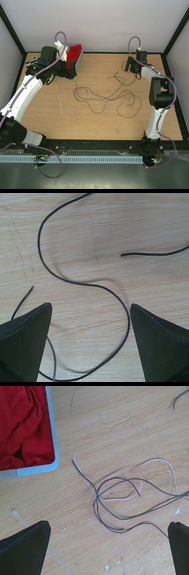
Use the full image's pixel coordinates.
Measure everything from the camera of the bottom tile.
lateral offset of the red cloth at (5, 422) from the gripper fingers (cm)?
16.1 cm to the left, approximately.
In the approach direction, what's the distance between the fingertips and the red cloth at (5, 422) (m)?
I'd say 0.239 m.
